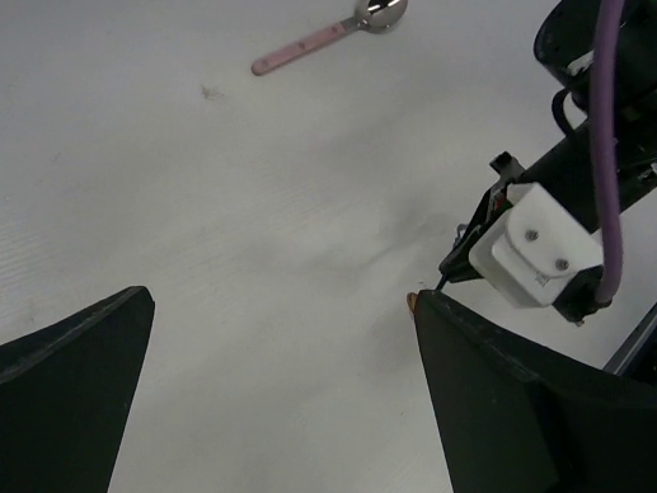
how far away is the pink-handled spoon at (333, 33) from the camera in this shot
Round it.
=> 49cm.
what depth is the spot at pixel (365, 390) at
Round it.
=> 42cm.
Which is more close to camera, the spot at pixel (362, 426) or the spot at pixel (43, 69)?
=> The spot at pixel (43, 69).
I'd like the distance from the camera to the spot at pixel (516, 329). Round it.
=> 53cm.
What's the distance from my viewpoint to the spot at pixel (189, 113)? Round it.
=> 39cm.
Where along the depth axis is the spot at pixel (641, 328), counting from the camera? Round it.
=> 64cm.
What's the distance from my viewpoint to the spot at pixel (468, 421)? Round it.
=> 11cm.
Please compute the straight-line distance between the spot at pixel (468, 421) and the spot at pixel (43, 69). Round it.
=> 37cm.
